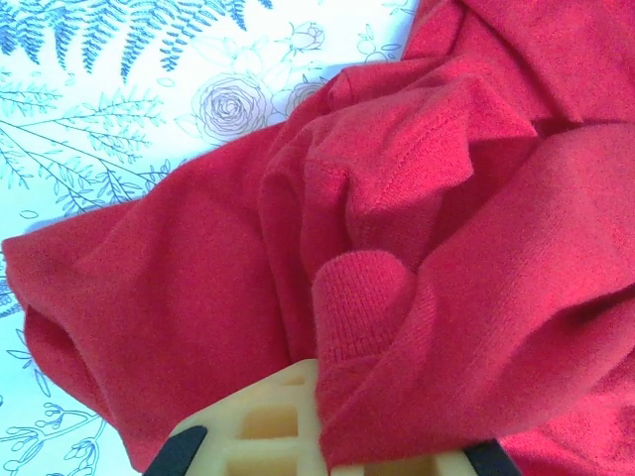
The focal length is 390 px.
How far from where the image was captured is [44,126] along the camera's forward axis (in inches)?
7.30

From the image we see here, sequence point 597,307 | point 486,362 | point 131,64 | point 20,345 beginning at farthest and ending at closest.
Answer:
point 131,64
point 20,345
point 597,307
point 486,362

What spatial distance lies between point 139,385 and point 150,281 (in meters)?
0.038

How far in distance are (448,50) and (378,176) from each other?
4.83 inches

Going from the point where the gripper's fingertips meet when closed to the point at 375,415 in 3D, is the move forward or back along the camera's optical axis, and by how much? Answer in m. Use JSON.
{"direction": "back", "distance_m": 0.030}

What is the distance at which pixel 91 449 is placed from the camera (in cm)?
16.2

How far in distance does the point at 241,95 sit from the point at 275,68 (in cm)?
2.3

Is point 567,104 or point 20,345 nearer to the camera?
point 20,345

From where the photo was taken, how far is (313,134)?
148 mm

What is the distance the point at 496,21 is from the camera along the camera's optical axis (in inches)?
7.89

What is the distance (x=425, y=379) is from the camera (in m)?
0.065

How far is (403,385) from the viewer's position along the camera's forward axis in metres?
0.065

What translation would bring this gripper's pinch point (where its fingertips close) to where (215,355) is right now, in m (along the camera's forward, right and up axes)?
(0.051, -0.041, -0.010)

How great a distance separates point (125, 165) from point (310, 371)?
0.495 ft

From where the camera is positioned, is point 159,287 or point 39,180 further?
point 39,180

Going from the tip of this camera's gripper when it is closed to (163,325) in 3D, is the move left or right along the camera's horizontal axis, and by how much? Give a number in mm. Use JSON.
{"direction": "left", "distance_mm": 60}

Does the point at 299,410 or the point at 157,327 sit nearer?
the point at 299,410

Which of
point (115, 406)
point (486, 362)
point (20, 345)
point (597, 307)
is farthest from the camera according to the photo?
point (20, 345)

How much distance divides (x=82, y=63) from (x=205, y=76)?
61 millimetres

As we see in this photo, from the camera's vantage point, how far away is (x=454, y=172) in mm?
142

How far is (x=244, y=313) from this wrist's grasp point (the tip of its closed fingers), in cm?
6.4

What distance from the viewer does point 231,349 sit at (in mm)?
146

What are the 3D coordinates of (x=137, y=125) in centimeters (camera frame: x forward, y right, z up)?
(18.9, -9.0, 5.6)

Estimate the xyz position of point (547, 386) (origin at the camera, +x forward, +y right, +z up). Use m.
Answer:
(0.069, 0.041, -0.027)

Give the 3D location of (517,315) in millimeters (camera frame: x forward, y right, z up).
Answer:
(77, 39, -15)

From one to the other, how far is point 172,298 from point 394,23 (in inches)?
7.21

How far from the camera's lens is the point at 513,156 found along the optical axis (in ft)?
0.534
